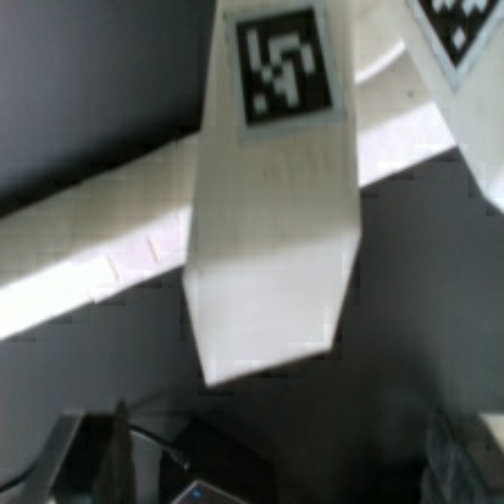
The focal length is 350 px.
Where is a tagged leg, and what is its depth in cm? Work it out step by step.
Position in the image: (275, 203)
Opposite edges: (196, 183), (359, 203)
Span in the image = √((359 − 196)² + (203 − 183)²) = 164 px
True span ≈ 3.4 cm
Depth = focal length × true span ÷ span in the image = 350 × 3.4 ÷ 164 = 7.3 cm
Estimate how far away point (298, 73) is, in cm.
8.4
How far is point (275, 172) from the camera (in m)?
0.076
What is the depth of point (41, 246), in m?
0.174
